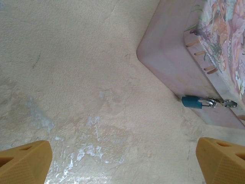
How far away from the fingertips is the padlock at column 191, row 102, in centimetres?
Roughly 17 centimetres.

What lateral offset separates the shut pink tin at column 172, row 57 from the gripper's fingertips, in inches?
2 inches right, more or less.

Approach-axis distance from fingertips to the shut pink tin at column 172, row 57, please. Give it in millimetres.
Around 98 millimetres to go.

